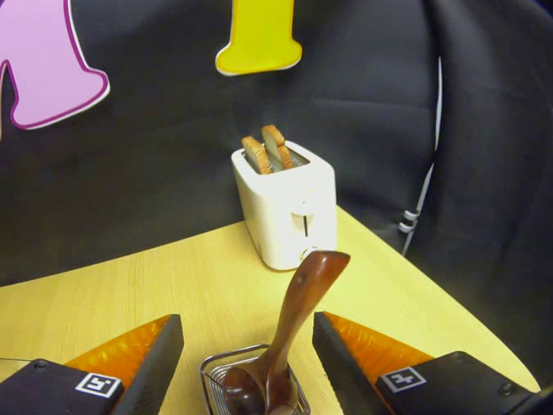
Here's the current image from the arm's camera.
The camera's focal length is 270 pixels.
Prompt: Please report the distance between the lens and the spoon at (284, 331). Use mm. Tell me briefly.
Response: It's 166 mm away.

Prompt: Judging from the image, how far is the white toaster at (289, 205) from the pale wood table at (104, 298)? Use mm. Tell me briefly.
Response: Roughly 375 mm in a straight line.

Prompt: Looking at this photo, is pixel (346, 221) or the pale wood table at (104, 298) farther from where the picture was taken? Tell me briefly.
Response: Looks like pixel (346, 221).

